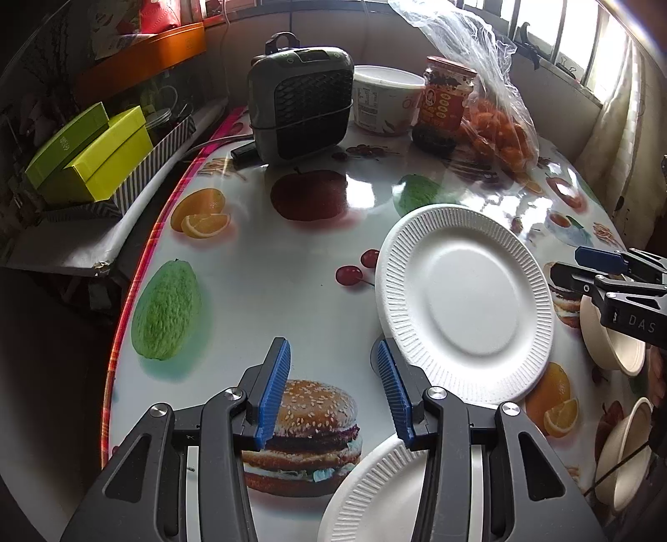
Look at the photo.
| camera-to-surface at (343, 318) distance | 18.1 cm |
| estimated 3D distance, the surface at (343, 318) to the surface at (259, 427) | 12.0 cm |
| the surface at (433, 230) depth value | 19.9 cm |
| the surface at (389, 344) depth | 10.7 cm |
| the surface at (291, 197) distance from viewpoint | 24.4 cm |
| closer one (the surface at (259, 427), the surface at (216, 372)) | The surface at (259, 427) |
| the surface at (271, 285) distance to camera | 19.4 cm |
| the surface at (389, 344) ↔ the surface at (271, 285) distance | 11.5 cm |
